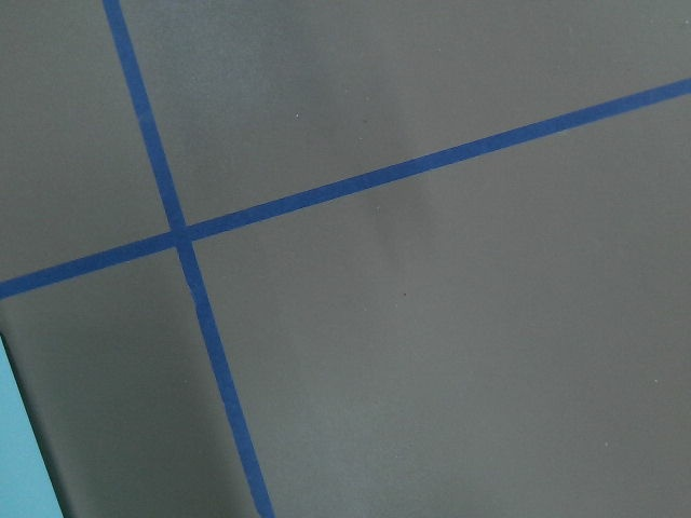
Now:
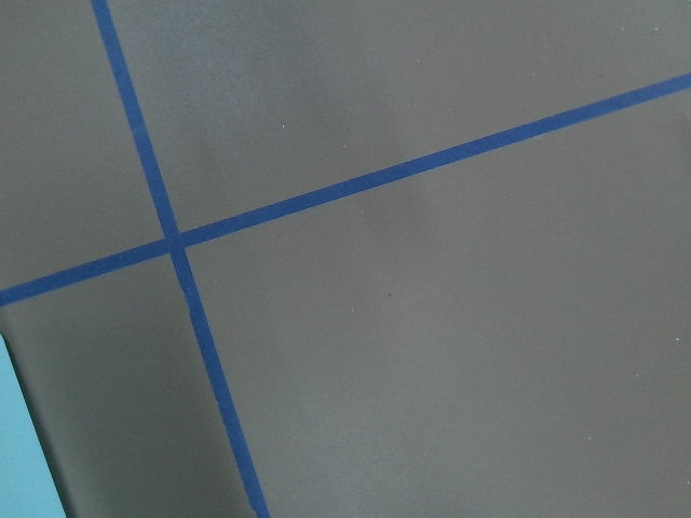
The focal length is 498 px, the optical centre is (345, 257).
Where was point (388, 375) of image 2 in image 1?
[401, 377]
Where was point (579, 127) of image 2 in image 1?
[604, 123]
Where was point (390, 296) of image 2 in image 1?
[404, 295]
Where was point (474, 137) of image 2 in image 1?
[495, 131]
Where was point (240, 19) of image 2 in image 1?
[253, 2]
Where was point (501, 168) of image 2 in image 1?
[523, 165]
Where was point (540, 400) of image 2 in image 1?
[557, 406]
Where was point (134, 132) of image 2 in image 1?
[140, 118]
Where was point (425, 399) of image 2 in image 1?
[439, 403]
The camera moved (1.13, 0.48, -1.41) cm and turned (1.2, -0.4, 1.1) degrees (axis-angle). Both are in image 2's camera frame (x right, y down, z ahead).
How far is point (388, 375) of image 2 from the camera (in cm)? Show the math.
Match in image 1: (401, 377)
Lens distortion: small
Without the rotation = (401, 377) rotated by (-1.2, 0.4, -1.1) degrees = (407, 387)
Shift in x = 407 - 388 = 19 px
Pixels from centre = 407 - 345 = 62 px
Depth = (focal length × move right - pixels from centre × move ahead) / shift = (498 × 1.13 - 62 × (-1.41)) / 19 = (562.74 - (-87.42)) / 19 = 650.16 / 19 = 34.2 cm
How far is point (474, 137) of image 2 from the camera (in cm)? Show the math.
Match in image 1: (495, 131)
Lens distortion: small
Without the rotation = (495, 131) rotated by (-1.2, 0.4, -1.1) degrees = (496, 139)
Shift in x = 496 - 474 = 22 px
Pixels from centre = 496 - 345 = 151 px
Depth = (focal length × move right - pixels from centre × move ahead) / shift = (498 × 1.13 - 151 × (-1.41)) / 22 = (562.74 - (-212.91)) / 22 = 775.65 / 22 = 35.3 cm
